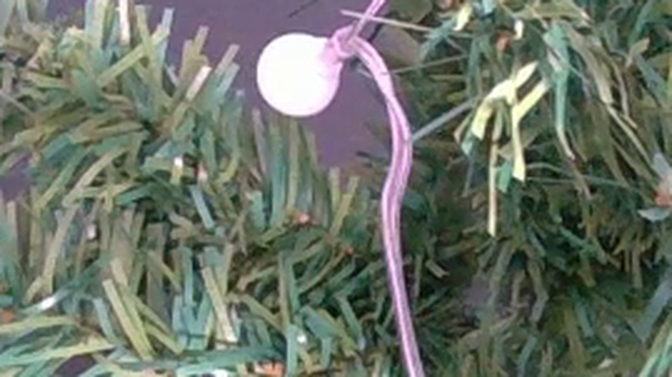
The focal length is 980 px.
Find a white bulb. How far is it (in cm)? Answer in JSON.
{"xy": [298, 66], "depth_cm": 18.3}
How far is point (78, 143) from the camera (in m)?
0.174
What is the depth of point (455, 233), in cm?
25.2
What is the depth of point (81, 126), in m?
0.175
